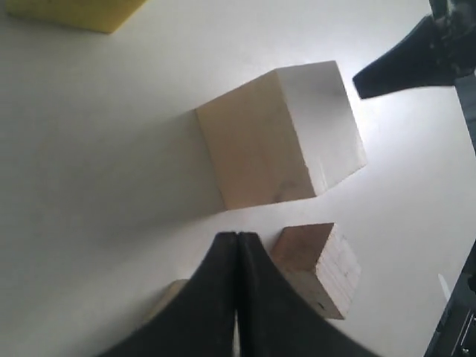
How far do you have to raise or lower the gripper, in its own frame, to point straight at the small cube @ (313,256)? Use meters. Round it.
Go 0.08 m down.
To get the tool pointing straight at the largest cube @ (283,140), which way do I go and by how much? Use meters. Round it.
Approximately 0.03 m right and 0.01 m up.
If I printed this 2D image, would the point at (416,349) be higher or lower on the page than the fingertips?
In the 2D image, the point at (416,349) appears lower than the fingertips.
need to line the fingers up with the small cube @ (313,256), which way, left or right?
Right.
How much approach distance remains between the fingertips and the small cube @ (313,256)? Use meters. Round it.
0.12 m from the fingertips.
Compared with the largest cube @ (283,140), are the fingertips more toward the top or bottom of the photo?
The fingertips are closer to the bottom edge than the largest cube @ (283,140).
